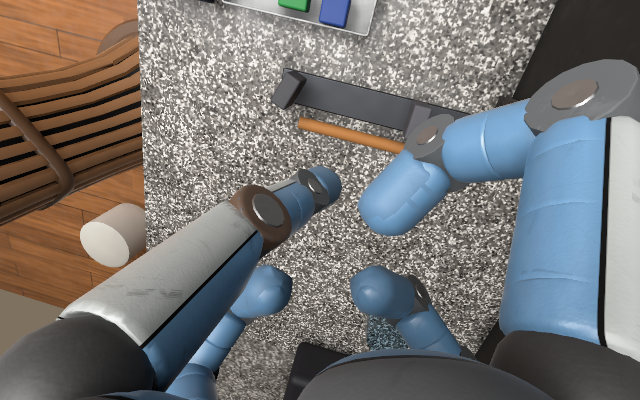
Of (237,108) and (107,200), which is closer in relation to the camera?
(237,108)

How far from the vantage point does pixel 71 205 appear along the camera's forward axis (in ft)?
6.736

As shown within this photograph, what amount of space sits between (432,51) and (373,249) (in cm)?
42.1

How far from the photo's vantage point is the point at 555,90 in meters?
0.078

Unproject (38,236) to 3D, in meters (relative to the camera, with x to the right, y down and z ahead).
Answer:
(-1.946, 0.252, 2.223)

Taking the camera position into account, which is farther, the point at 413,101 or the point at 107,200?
the point at 107,200

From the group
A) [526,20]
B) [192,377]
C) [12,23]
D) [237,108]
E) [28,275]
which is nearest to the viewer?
[192,377]

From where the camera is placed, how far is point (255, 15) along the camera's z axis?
58.0cm

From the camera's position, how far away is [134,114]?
115.0cm

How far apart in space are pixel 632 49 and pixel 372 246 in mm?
526

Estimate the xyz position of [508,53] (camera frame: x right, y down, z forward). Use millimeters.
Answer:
(315, -245, 537)

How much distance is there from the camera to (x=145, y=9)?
0.608m

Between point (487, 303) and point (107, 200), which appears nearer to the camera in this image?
point (487, 303)

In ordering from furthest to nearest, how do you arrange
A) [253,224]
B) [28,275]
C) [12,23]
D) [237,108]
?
1. [28,275]
2. [12,23]
3. [237,108]
4. [253,224]

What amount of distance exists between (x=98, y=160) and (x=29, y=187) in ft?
0.716

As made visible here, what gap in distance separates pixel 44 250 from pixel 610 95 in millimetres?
3006

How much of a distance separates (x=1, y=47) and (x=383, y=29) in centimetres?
216.3

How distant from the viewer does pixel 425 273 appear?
0.744m

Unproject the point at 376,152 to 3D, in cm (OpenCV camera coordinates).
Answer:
(11.3, -9.5, 64.6)

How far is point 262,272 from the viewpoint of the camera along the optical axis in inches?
5.59

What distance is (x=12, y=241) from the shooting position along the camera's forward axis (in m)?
2.291

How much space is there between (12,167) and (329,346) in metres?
0.936

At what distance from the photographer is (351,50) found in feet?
1.892
